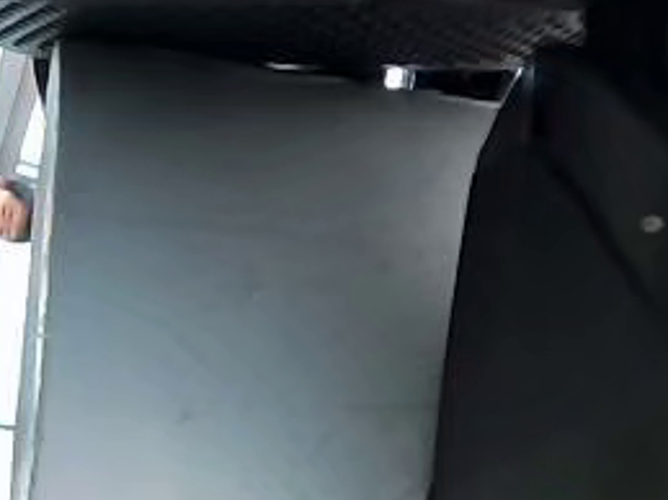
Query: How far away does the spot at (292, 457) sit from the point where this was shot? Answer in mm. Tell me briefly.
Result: The depth is 77 mm.
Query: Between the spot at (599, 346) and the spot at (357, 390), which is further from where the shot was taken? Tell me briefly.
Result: The spot at (357, 390) is the farther one.
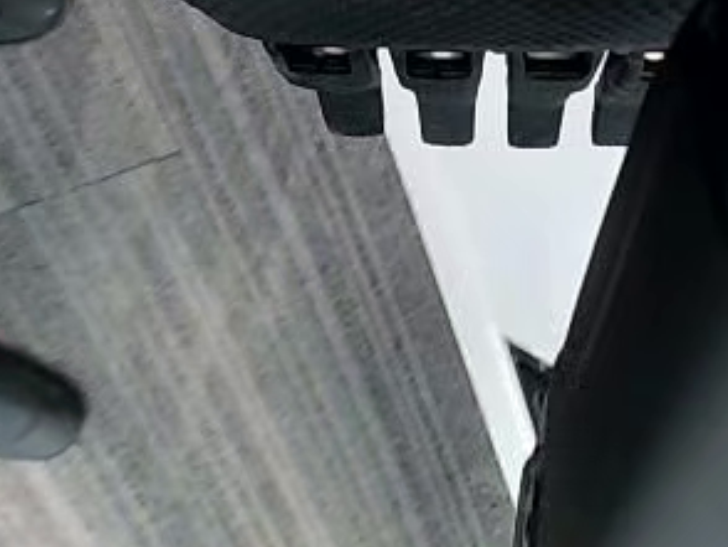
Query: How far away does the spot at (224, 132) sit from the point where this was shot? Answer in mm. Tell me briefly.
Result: The depth is 581 mm.
